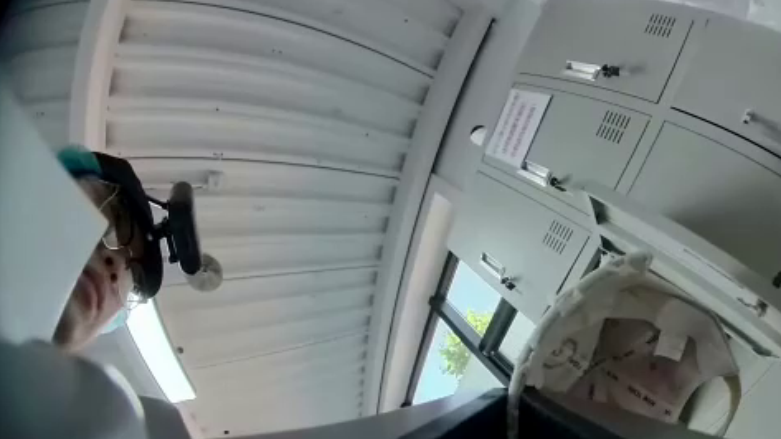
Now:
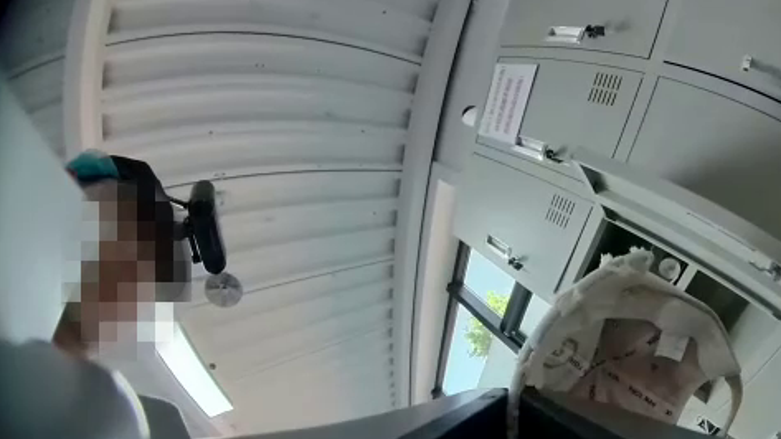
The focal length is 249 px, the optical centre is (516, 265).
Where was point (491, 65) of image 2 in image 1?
[505, 89]
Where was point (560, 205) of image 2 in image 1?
[558, 231]
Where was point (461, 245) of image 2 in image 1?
[450, 259]
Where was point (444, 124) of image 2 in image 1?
[449, 139]
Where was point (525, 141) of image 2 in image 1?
[531, 166]
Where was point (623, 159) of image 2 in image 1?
[624, 193]
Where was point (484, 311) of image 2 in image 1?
[464, 328]
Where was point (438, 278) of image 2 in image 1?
[422, 289]
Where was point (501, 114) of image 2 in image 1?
[510, 138]
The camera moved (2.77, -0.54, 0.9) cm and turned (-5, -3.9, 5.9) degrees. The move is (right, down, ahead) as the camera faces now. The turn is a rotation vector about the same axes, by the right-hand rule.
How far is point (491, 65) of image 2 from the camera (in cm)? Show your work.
Match in image 1: (505, 89)
Lens distortion: too large to triangulate
Estimated depth ≈ 59.9 cm
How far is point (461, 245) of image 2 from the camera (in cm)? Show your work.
Match in image 1: (450, 259)
Lens distortion: small
With the camera's turn undone = (450, 259) rotated by (5, 3.9, -5.9) degrees = (466, 243)
Disparity in x = 466 - 461 = 5 px, too small to triangulate
Estimated depth ≈ 198.7 cm
